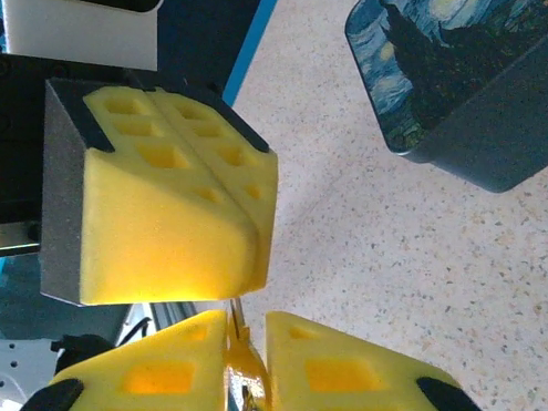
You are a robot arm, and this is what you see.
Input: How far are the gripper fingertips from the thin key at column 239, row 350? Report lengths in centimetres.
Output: 0.8
